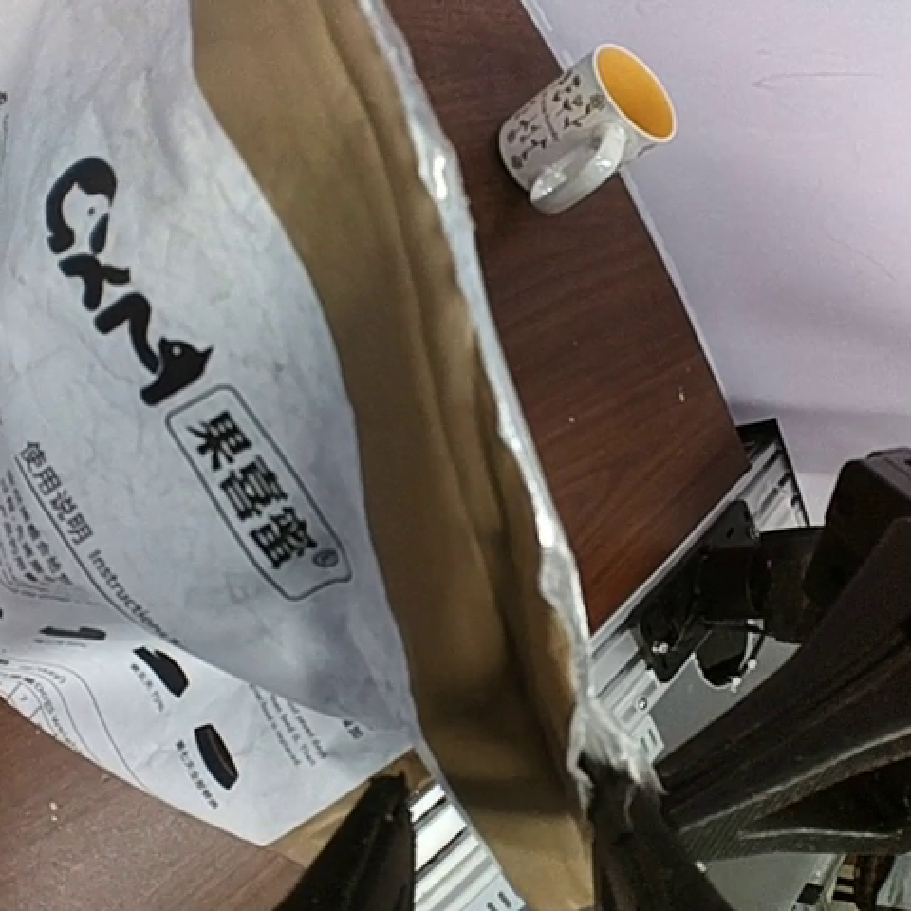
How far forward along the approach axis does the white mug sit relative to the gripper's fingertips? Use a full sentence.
The forward distance from the fingertips along the gripper's pointing direction to the white mug is 39.4cm.
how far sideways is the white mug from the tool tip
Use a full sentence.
Seen from the wrist camera, the white mug is offset from the fingertips by 6.9cm to the right.
